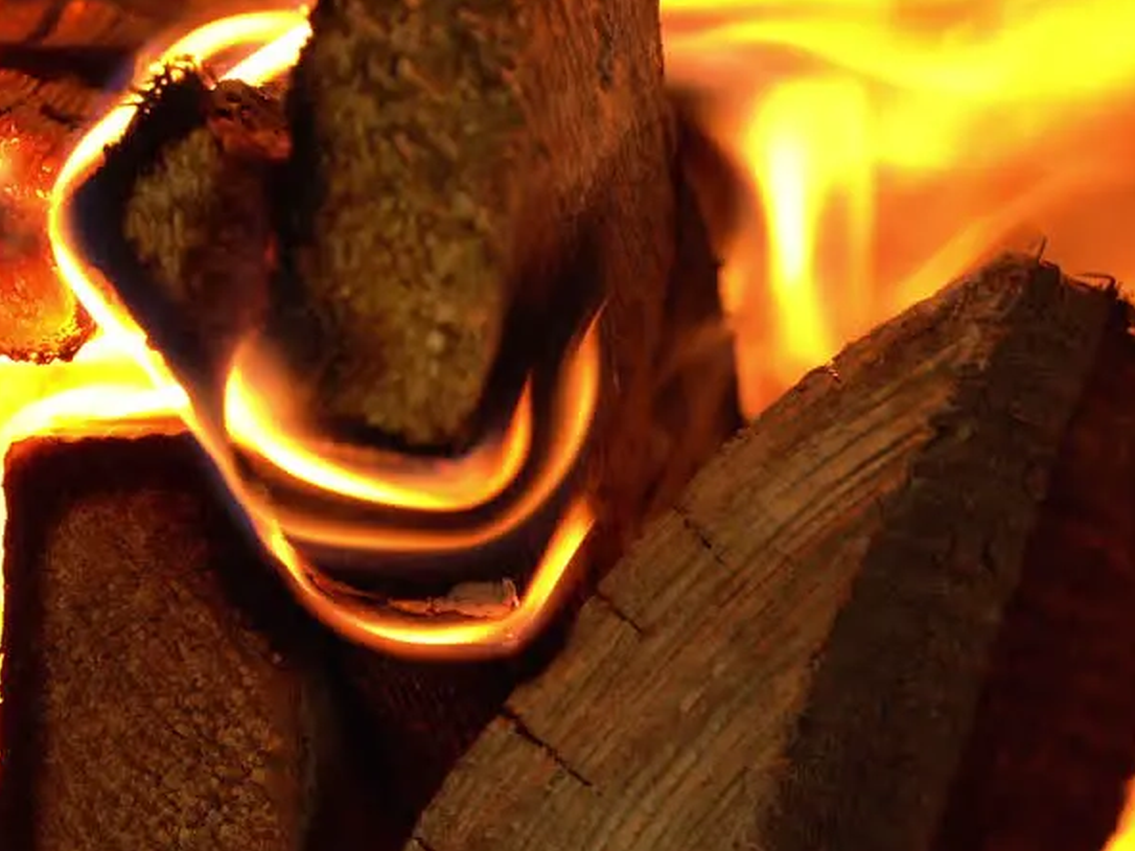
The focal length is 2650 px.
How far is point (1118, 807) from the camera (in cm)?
40.7
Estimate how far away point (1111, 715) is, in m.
0.397
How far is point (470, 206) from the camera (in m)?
0.352
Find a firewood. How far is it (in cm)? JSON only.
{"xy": [1043, 771], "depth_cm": 39.0}
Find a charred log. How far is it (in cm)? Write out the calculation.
Pixel: (232, 250)
Edge pixels: (89, 181), (737, 411)
Size in pixels = √((737 - 89)² + (411 - 181)²) = 688 px
Physical size ≈ 9.9 cm
Depth = focal length · physical size / size in pixels = 2650 · 9.9 / 688 = 38.1 cm
